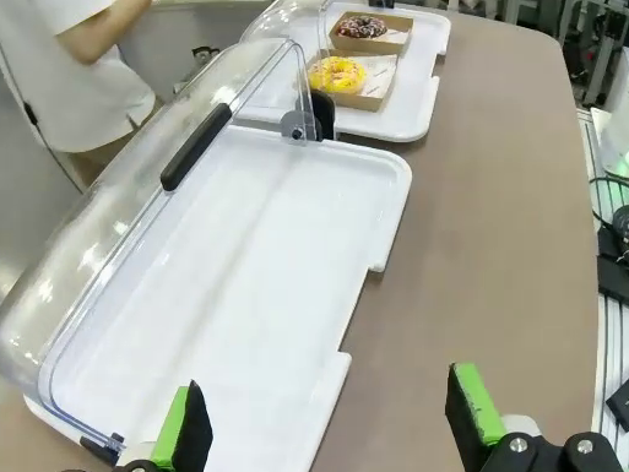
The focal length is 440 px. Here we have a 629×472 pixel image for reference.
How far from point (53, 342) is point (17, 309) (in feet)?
0.157

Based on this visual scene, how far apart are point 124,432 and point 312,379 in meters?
0.182

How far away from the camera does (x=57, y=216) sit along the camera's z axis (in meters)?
1.701

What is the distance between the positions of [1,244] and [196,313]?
167.0cm

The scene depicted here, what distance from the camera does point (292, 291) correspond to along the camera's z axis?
0.463 metres

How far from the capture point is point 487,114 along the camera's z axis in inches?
28.08

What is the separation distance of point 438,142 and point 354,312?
334 millimetres

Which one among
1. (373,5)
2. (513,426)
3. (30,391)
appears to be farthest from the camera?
(373,5)

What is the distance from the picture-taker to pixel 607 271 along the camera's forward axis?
26.29 inches

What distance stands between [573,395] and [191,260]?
44.0 centimetres

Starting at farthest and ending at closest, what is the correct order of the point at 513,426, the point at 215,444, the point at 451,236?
the point at 451,236
the point at 215,444
the point at 513,426

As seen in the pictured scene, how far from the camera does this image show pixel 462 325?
0.450m

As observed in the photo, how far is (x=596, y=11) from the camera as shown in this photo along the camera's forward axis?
8.194 feet

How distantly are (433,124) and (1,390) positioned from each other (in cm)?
71.7

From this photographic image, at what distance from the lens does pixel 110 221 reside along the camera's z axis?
0.322m

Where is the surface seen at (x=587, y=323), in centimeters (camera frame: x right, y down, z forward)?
(31.7, 9.5, 44.1)

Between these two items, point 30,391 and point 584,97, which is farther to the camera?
point 584,97

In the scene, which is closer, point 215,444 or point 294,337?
point 215,444

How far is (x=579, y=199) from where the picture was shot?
0.577m

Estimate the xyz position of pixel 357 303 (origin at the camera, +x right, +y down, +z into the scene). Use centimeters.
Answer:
(4.6, 7.0, 46.2)

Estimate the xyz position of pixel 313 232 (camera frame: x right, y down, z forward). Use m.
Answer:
(-0.001, -0.004, 0.517)

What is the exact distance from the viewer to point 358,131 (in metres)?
0.634
